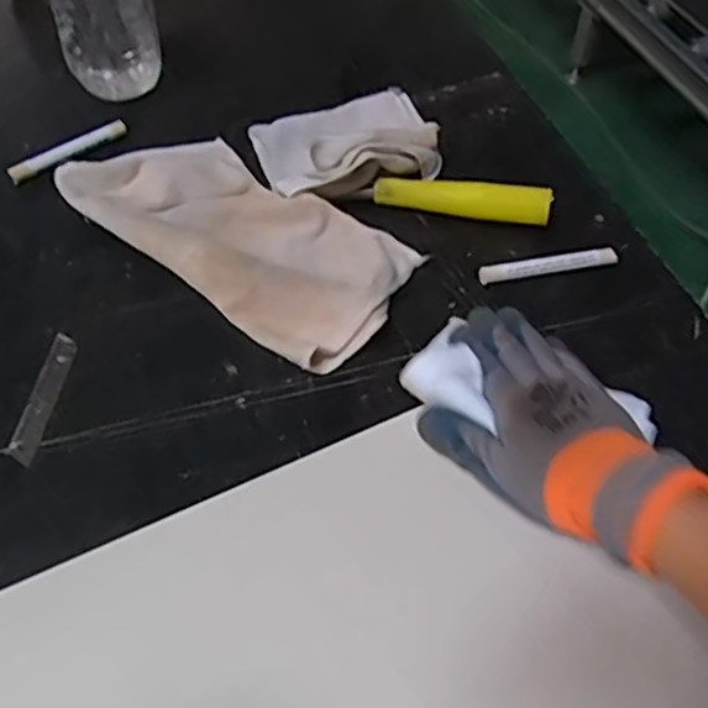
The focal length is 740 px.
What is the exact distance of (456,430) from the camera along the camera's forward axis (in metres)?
0.430

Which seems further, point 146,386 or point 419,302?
point 419,302

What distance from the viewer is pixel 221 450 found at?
0.470 meters

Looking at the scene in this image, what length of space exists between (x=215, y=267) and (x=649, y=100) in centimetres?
188.5

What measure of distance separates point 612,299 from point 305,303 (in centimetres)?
22.7

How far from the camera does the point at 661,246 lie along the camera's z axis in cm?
179.2

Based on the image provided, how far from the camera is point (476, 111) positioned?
70.5 centimetres

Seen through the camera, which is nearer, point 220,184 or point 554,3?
point 220,184

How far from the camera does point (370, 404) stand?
1.620 feet

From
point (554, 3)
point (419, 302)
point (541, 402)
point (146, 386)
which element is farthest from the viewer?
point (554, 3)

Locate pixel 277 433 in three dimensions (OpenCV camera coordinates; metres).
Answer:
(-0.049, 0.051, 0.478)

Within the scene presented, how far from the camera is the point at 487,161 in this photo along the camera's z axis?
2.173 ft

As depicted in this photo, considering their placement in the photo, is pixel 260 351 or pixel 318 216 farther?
pixel 318 216

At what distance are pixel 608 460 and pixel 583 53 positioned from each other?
2.059 metres

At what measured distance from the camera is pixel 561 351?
486mm

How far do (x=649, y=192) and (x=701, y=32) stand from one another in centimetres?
38.9

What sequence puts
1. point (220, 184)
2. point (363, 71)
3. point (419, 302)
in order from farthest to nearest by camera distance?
point (363, 71) > point (220, 184) > point (419, 302)

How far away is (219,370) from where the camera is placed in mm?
511

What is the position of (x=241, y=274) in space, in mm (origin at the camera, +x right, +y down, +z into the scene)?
(-82, -58, 541)

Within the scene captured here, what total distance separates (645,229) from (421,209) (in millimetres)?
1363

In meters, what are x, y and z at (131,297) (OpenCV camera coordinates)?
(-0.164, -0.042, 0.547)

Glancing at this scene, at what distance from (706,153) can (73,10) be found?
185.7 centimetres

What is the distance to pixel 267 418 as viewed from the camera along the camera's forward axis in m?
0.487
